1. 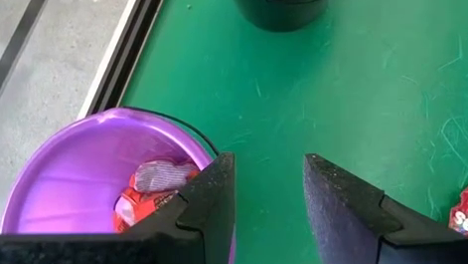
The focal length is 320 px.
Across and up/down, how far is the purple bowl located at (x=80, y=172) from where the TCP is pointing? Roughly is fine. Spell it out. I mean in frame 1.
left by fifteen centimetres, down by nine centimetres
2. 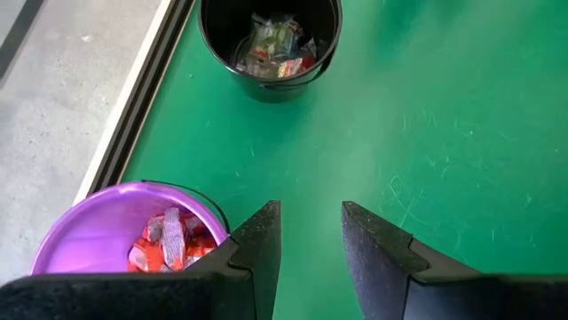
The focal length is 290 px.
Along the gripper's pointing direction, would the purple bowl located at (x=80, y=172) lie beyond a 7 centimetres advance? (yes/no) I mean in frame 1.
yes
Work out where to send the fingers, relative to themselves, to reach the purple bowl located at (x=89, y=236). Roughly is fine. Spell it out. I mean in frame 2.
left by twenty centimetres, down by ten centimetres, forward by thirteen centimetres
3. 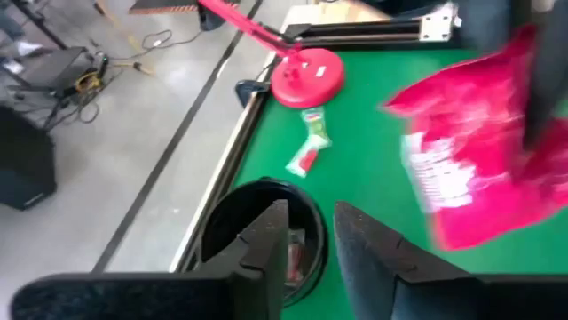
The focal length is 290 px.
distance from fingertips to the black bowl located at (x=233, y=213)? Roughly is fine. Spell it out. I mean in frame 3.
twenty-nine centimetres
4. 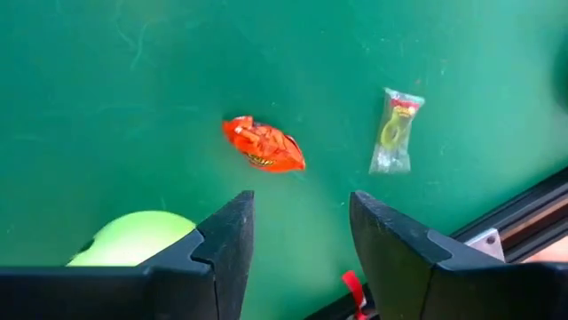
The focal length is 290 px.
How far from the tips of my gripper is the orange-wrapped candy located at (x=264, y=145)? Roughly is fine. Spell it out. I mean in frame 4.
twelve centimetres
